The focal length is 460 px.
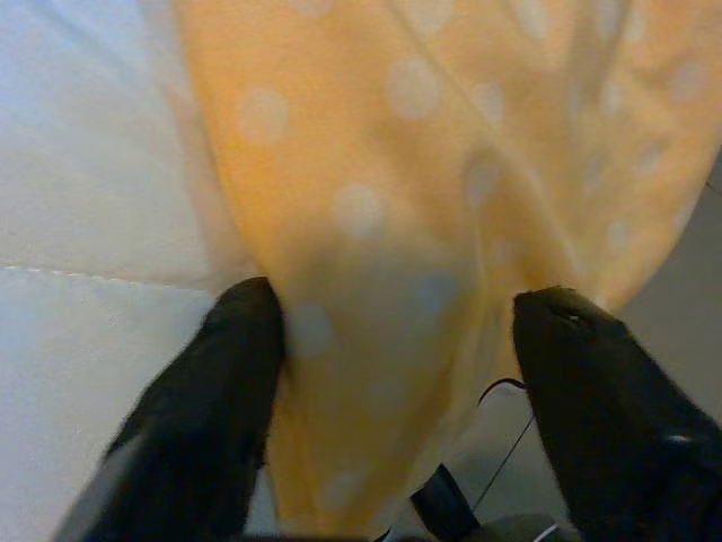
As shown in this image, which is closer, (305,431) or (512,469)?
(305,431)

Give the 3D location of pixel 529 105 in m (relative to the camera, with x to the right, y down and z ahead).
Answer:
(0.038, -0.038, 0.106)

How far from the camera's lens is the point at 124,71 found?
8.8 cm

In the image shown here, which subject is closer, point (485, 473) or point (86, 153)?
point (86, 153)

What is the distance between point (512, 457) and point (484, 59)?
0.676 meters

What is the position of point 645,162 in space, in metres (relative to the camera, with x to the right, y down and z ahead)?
(0.092, -0.036, 0.150)

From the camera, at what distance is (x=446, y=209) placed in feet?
0.305

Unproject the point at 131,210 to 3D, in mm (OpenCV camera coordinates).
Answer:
(-44, -12, 86)

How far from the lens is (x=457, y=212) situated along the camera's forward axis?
94 mm

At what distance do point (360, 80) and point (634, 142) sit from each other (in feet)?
0.345

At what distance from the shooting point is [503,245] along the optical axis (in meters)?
0.105

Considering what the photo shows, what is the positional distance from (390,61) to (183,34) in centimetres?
3.9

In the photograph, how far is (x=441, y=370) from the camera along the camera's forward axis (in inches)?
4.09

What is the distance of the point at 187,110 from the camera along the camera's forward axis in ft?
0.287

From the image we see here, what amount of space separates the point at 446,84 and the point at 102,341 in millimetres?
82

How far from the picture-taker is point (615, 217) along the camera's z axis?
0.462ft

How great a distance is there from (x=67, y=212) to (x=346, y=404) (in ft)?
0.211

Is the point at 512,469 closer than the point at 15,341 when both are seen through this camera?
No

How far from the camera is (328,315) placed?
9.1 cm

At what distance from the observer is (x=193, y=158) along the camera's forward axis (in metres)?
0.087

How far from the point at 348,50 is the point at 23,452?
8.9 centimetres
